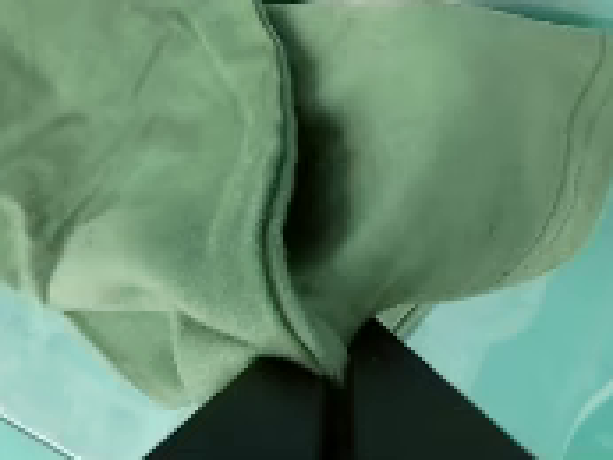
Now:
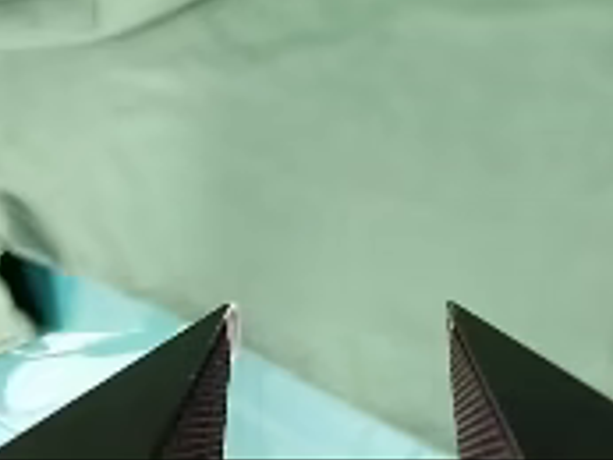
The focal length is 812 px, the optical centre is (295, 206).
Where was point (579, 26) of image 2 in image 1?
out of view
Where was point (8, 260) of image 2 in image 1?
out of view
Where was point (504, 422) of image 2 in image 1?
on the gripper
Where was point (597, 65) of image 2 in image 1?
out of view
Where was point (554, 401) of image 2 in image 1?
on the gripper
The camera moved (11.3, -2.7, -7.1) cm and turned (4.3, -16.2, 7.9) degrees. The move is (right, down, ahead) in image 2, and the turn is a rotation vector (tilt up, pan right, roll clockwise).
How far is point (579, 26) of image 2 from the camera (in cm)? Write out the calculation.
Same point in image 1: out of view, so can't triangulate
Depth ≈ 31.8 cm
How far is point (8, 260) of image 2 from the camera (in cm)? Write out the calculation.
Same point in image 1: out of view, so can't triangulate
Depth ≈ 60.4 cm
